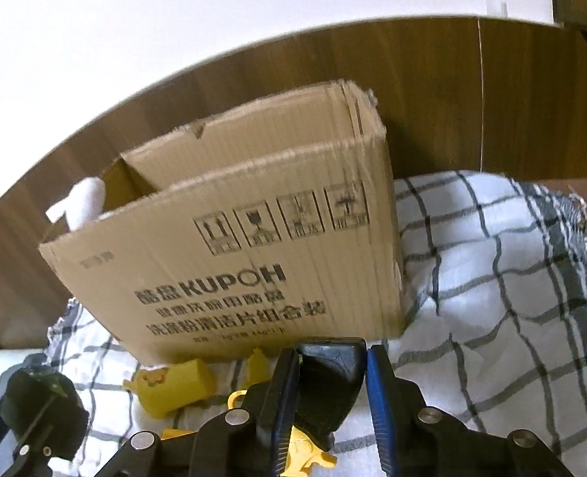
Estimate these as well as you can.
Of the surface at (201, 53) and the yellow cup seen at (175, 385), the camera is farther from the surface at (201, 53).
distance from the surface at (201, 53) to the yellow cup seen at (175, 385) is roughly 33 cm
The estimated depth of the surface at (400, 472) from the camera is 5 cm.
